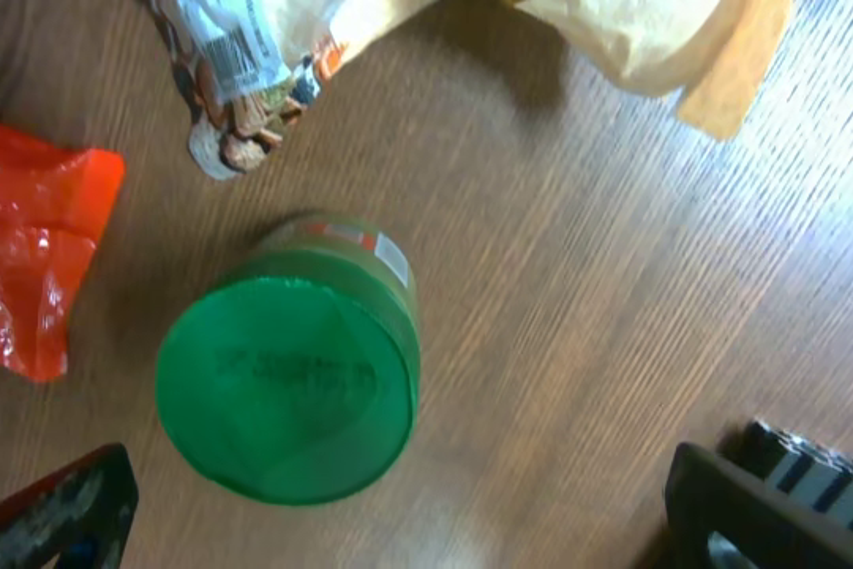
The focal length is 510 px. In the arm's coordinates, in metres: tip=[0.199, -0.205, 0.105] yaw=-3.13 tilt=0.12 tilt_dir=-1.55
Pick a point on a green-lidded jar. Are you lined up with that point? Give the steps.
Green-lidded jar: pixel (289, 357)
Where the gripper would land: (406, 383)
Error right in the image ≈ -0.029 m
Error up in the image ≈ 0.007 m
Image right, in the arm's axes = (cos(yaw), sin(yaw)) = (cos(-3.13), sin(-3.13)) = (-1.000, -0.012)
Image up, in the arm's axes = (-sin(yaw), cos(yaw)) = (0.012, -1.000)
Move = error right × image right + error up × image up = -0.029 × (-1.000, -0.012) + 0.007 × (0.012, -1.000) = (0.029, -0.007) m
Goal = tip + move = (0.199, -0.205) + (0.029, -0.007) = (0.228, -0.212) m
Distance to move = √(0.029² + (-0.007)²) = 0.030 m
Lined up (within 0.02 m)? 0.030 ≥ 0.02, so no
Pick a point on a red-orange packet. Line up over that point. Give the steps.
Red-orange packet: pixel (8, 196)
Where the gripper would land: (406, 383)
Error right in the image ≈ -0.135 m
Error up in the image ≈ 0.038 m
Image right, in the arm's axes = (cos(yaw), sin(yaw)) = (cos(-3.13), sin(-3.13)) = (-1.000, -0.012)
Image up, in the arm's axes = (-sin(yaw), cos(yaw)) = (0.012, -1.000)
Move = error right × image right + error up × image up = -0.135 × (-1.000, -0.012) + 0.038 × (0.012, -1.000) = (0.135, -0.036) m
Goal = tip + move = (0.199, -0.205) + (0.135, -0.036) = (0.334, -0.241) m
Distance to move = √(0.135² + (-0.036)²) = 0.140 m
Lined up before moving (within 0.02 m)? 0.140 ≥ 0.02, so no
